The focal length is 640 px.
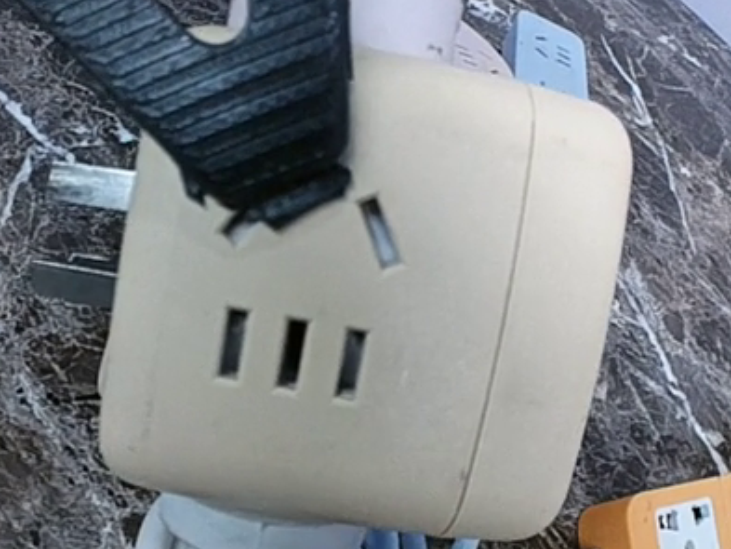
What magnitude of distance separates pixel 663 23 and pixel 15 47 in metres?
0.463

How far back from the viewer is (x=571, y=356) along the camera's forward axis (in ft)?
0.227

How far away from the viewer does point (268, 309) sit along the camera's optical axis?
0.065 m

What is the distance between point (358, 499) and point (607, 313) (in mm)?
35

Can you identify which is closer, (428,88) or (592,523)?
(428,88)

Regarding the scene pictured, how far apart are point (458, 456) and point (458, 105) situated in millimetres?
38

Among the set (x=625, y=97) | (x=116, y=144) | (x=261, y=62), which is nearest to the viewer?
(x=261, y=62)

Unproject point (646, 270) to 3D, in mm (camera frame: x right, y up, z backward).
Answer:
(145, 2, -308)

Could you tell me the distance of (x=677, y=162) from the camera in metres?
0.363

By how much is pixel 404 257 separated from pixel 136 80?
3.2 cm

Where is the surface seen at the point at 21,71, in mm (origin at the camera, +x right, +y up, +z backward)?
(-153, 94, -249)

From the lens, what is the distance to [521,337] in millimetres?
68

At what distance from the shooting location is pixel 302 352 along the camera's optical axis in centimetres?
6.6

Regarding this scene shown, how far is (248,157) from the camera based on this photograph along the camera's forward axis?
0.196 ft

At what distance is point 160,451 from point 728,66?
55.2 cm

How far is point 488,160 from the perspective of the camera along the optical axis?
67 millimetres

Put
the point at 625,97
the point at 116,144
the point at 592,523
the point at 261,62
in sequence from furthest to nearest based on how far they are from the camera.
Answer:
1. the point at 625,97
2. the point at 116,144
3. the point at 592,523
4. the point at 261,62

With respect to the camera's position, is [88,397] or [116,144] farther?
[116,144]

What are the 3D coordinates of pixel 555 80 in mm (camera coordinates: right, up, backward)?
(100, 98, -310)

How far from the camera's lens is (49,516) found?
0.571ft

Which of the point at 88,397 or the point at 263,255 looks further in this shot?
the point at 88,397

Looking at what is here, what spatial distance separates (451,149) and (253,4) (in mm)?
25

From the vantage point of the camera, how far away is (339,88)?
0.196 feet
